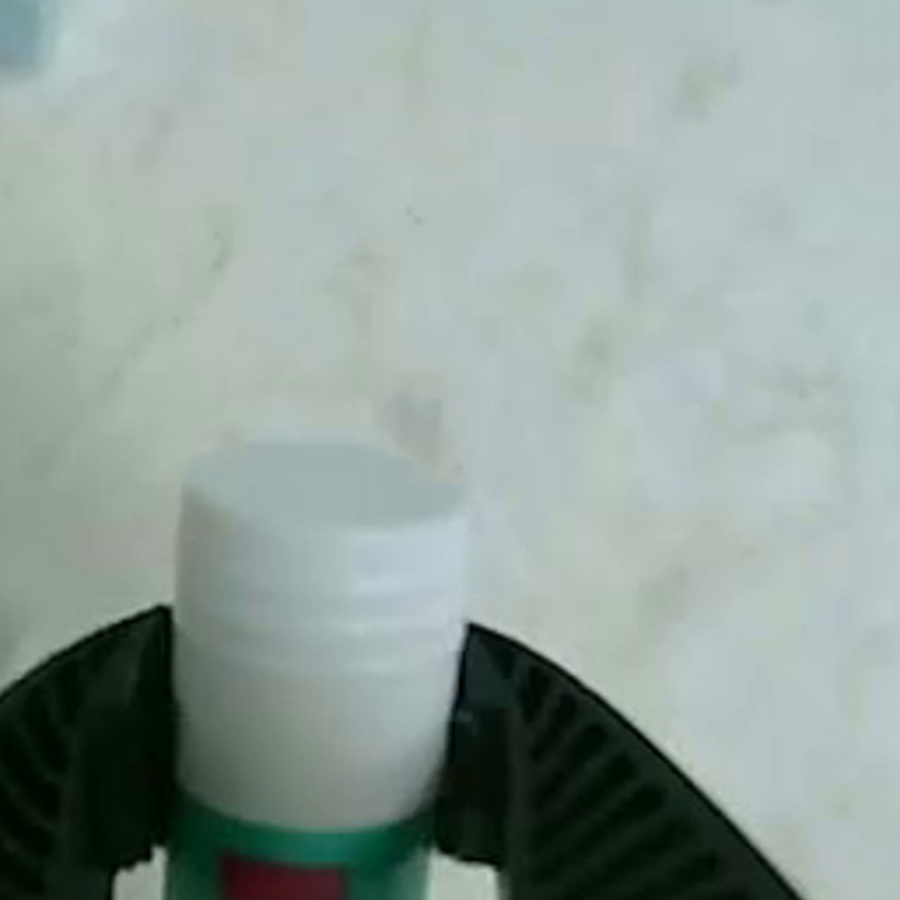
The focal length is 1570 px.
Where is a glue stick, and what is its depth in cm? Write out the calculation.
Position in the image: (323, 551)
Endpoints: (169, 879), (421, 891)
Apparent size = √((421 - 169)² + (891 - 879)²) = 252 px
Real size ≈ 2.1 cm
Depth = focal length × real size / apparent size = 1570 × 2.1 / 252 = 13.1 cm
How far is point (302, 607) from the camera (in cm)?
12.0
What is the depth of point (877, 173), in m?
0.239
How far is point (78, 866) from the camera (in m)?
0.111
